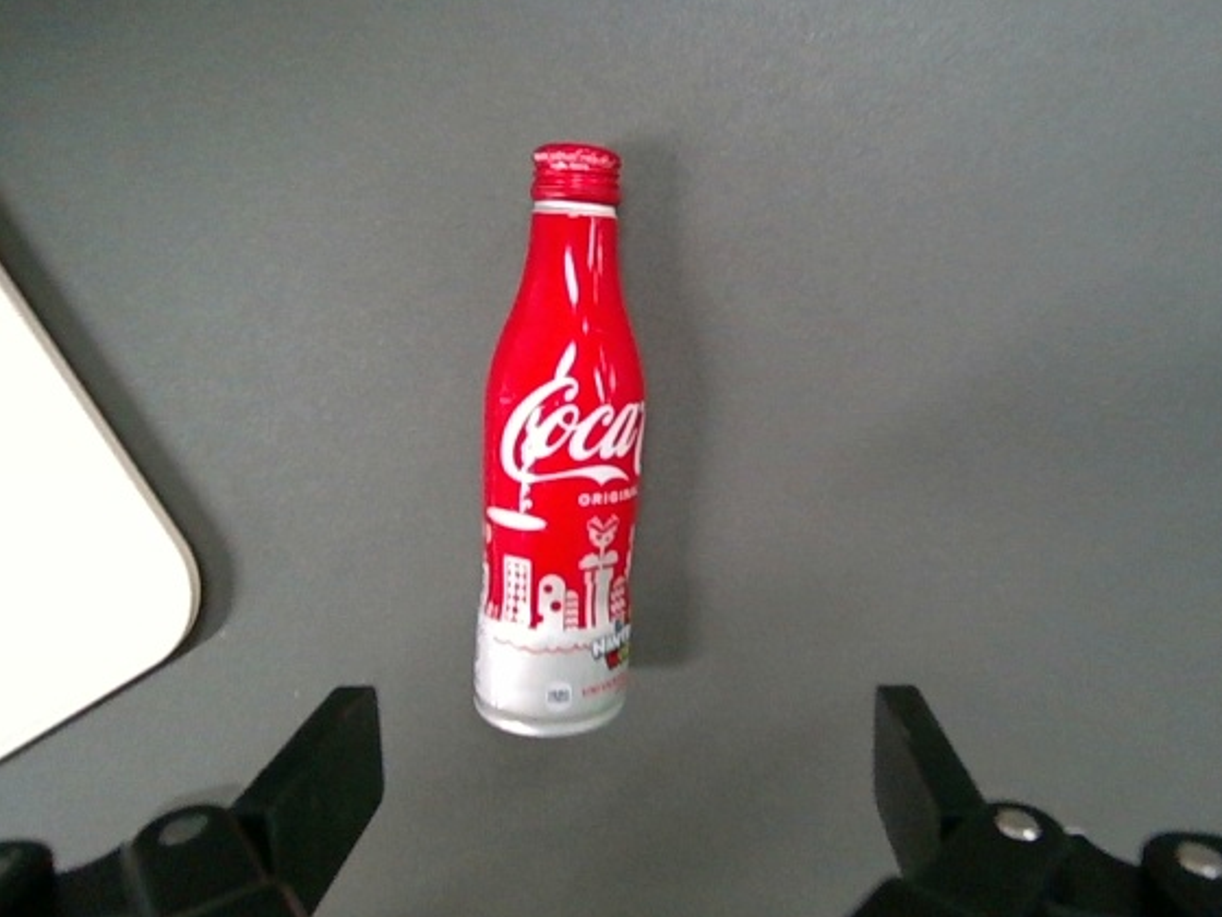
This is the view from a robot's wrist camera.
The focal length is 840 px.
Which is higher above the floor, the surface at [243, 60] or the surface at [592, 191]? The surface at [592, 191].
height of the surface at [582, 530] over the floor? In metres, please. 0.048 metres.
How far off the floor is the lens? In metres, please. 0.298 metres.
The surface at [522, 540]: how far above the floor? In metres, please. 0.051 metres.
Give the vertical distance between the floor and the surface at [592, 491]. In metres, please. 0.048 metres.
